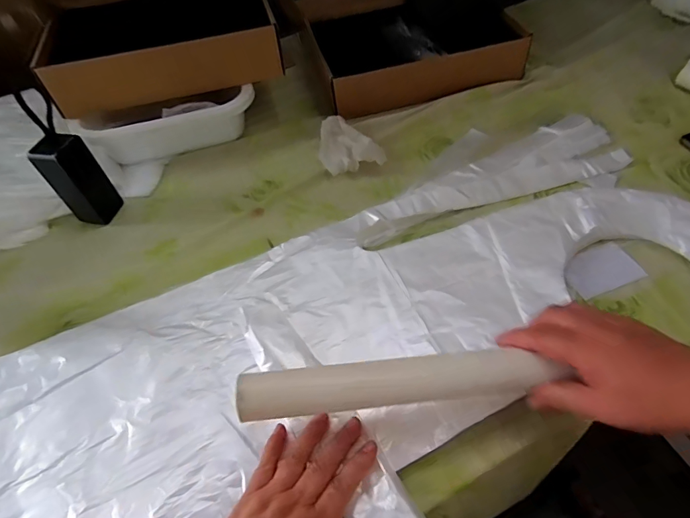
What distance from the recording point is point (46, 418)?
1.449 ft

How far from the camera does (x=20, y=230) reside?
59.5 centimetres

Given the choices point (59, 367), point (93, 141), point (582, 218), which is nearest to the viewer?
point (59, 367)

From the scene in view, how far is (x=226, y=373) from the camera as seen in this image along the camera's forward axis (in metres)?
0.449

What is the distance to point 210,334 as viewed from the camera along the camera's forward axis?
1.573 feet

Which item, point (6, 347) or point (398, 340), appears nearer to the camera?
point (398, 340)

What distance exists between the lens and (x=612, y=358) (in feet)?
1.048

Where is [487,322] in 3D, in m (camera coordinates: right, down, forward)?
(0.158, 0.071, 0.460)

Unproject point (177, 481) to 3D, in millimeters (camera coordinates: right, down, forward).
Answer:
(-158, 211, 393)

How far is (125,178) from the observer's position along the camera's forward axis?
688mm

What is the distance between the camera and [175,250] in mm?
594

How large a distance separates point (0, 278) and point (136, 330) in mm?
254

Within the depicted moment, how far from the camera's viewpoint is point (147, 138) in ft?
2.205

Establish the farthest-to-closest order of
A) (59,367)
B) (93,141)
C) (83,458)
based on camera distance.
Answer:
1. (93,141)
2. (59,367)
3. (83,458)

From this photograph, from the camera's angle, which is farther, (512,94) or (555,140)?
(512,94)

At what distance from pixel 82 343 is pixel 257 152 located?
0.396 m

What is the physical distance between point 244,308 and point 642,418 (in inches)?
14.36

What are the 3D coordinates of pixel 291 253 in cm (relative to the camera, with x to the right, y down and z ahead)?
(-7.0, -0.7, 54.3)

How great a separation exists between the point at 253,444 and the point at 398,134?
53.6 cm

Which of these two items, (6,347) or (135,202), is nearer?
(6,347)

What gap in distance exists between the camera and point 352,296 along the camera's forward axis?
496 millimetres

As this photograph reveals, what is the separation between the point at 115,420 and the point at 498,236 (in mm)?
487

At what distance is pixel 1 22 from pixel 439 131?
4.266 ft
